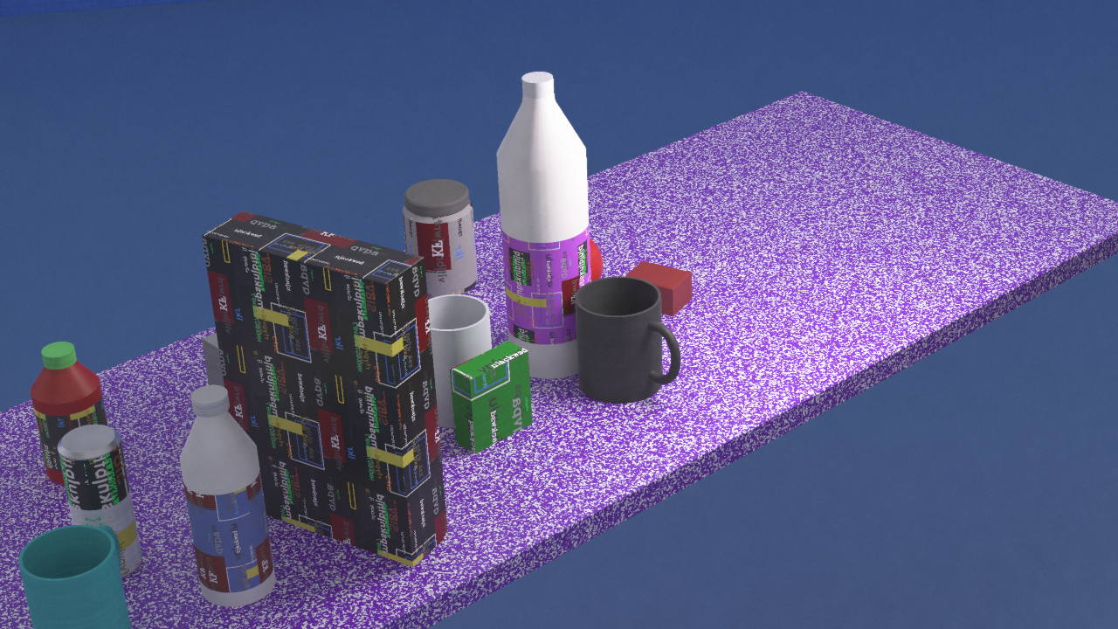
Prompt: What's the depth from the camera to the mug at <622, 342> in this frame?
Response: around 1.84 m

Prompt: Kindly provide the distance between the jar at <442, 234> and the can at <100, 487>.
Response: around 0.56 m

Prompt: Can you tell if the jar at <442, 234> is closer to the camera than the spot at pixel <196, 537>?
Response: no

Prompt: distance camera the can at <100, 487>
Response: around 1.60 m

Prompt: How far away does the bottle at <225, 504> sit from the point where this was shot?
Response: around 1.56 m

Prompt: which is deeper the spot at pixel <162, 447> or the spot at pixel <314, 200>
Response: the spot at pixel <314, 200>

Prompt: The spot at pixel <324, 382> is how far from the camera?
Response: around 1.60 m

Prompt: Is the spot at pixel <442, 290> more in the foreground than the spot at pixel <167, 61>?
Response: yes

